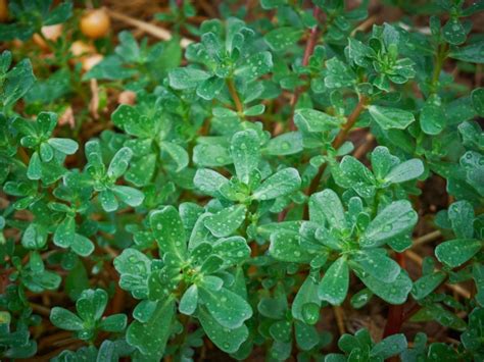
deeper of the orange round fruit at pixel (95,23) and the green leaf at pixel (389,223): The orange round fruit
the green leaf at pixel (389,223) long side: 22 mm
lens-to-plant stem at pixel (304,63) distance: 449 mm
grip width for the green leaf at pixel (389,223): 10 mm
